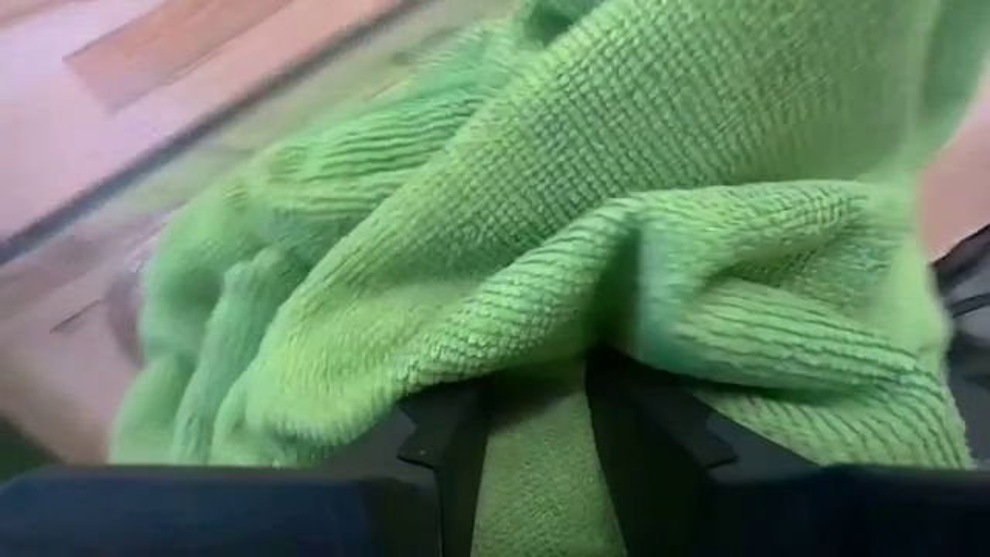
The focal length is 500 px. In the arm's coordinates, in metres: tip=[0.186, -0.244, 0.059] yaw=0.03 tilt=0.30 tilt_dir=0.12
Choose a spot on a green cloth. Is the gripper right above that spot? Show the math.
Green cloth: pixel (624, 183)
Spot straight below the gripper: (544, 370)
Gap right in the image ~ 0.007 m
Gap up in the image ~ 0.042 m
Image right, in the arm's axes = (cos(yaw), sin(yaw)) = (cos(0.03), sin(0.03)) = (1.000, 0.030)
Image up, in the arm's axes = (-sin(yaw), cos(yaw)) = (-0.030, 1.000)
Move = gap right * image right + gap up * image up = 0.007 * (1.000, 0.030) + 0.042 * (-0.030, 1.000) = (0.006, 0.042) m
New position = tip + move = (0.186, -0.244) + (0.006, 0.042) = (0.192, -0.202) m
Length of the move = sqrt(0.006**2 + 0.042**2) = 0.042 m
Lined up (within 0.02 m)? 0.042 >= 0.02, so no
